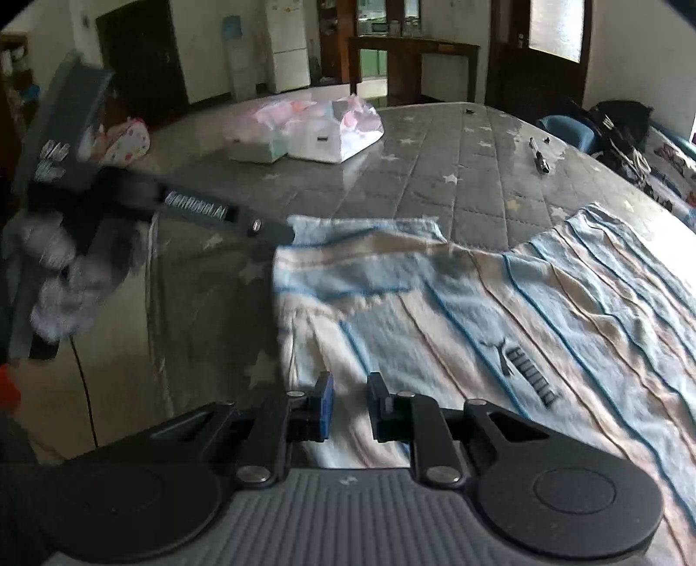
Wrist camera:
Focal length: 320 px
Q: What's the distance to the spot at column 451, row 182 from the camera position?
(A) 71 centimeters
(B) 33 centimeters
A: B
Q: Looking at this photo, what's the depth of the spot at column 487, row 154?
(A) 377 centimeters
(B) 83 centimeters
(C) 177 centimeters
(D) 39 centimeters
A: D
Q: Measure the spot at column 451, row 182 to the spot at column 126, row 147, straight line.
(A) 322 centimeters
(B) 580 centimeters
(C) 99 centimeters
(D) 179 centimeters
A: A
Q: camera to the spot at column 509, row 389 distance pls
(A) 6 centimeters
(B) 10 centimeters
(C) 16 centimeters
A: C
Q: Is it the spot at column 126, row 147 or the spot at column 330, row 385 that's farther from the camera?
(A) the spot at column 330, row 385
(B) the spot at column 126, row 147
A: B
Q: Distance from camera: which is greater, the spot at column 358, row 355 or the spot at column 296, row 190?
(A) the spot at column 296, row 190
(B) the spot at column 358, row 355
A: A
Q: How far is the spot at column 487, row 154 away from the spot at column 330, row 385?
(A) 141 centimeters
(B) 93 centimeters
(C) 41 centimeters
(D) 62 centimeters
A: C
